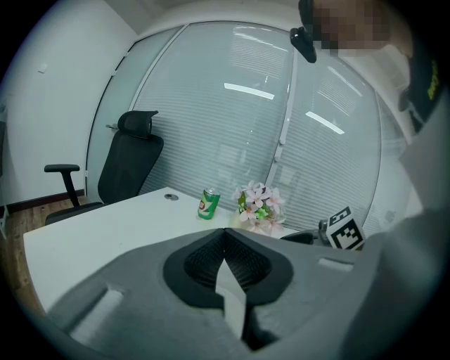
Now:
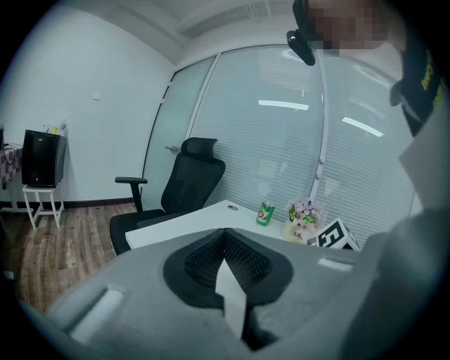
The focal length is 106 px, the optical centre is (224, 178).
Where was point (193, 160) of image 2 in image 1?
[129, 139]
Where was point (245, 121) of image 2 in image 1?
[196, 93]
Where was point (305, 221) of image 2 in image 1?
[257, 216]
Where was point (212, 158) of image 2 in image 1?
[149, 134]
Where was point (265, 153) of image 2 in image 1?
[216, 130]
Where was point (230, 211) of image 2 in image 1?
[168, 201]
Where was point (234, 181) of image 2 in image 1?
[178, 164]
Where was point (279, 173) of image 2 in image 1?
[231, 154]
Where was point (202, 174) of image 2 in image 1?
[138, 155]
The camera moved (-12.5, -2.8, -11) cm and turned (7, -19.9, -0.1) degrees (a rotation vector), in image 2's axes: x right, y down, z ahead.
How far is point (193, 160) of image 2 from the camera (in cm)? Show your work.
Match in image 1: (129, 139)
Lens distortion: too large to triangulate
Depth ≈ 80.7 cm
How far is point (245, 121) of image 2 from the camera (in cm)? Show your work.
Match in image 1: (196, 93)
Lens distortion: too large to triangulate
Depth ≈ 75.4 cm
